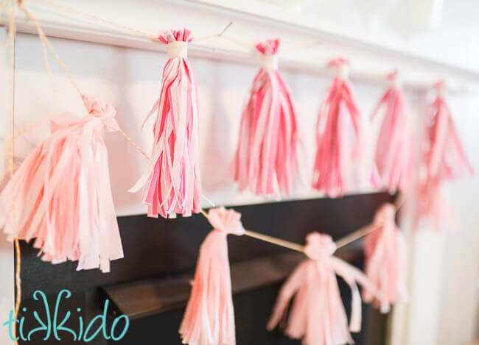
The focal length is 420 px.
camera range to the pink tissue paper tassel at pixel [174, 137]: 51.2 centimeters
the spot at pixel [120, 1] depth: 49.8 centimeters
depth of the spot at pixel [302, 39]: 64.1 centimeters
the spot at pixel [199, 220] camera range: 66.9 centimeters
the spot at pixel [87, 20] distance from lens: 49.0 centimeters
